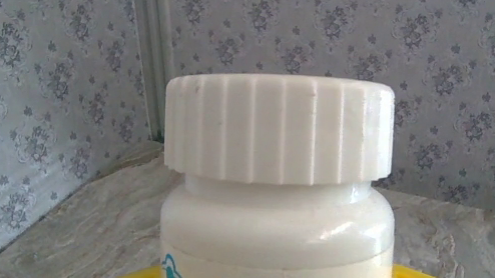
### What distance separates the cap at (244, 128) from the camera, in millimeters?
It's about 55mm away.

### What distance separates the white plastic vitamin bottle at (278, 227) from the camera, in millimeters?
It's about 55mm away.

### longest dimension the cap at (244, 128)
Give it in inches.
Roughly 1.5in.

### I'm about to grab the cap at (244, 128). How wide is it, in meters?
My estimate is 0.015m.

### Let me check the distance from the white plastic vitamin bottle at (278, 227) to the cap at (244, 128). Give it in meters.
Roughly 0.015m.

